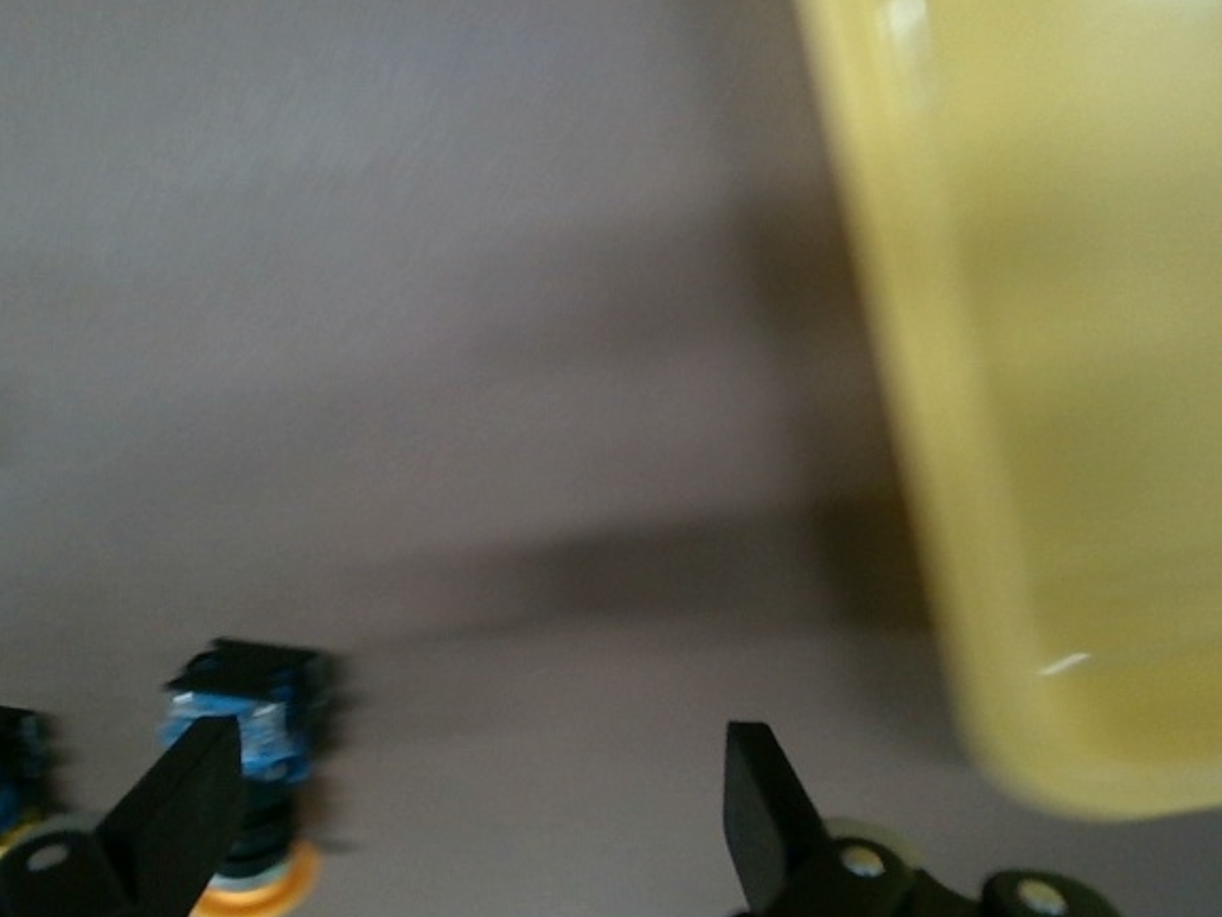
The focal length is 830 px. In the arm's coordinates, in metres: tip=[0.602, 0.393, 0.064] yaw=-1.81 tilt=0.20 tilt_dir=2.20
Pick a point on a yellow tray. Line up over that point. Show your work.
Yellow tray: at (1020, 75)
Spot straight below the gripper: (535, 588)
Offset right in the image ≈ 0.109 m
Offset up in the image ≈ 0.130 m
Image right, in the arm's axes = (cos(yaw), sin(yaw)) = (cos(-1.81), sin(-1.81)) = (-0.237, -0.972)
Image up, in the arm's axes = (-sin(yaw), cos(yaw)) = (0.972, -0.237)
Move = offset right * image right + offset up * image up = 0.109 * (-0.237, -0.972) + 0.130 * (0.972, -0.237) = (0.101, -0.137) m
Target = tip + move = (0.602, 0.393) + (0.101, -0.137) = (0.703, 0.256) m
Distance to move = sqrt(0.101^2 + (-0.137)^2) = 0.170 m
Lined up to begin with (within 0.02 m)? 0.170 >= 0.02, so no
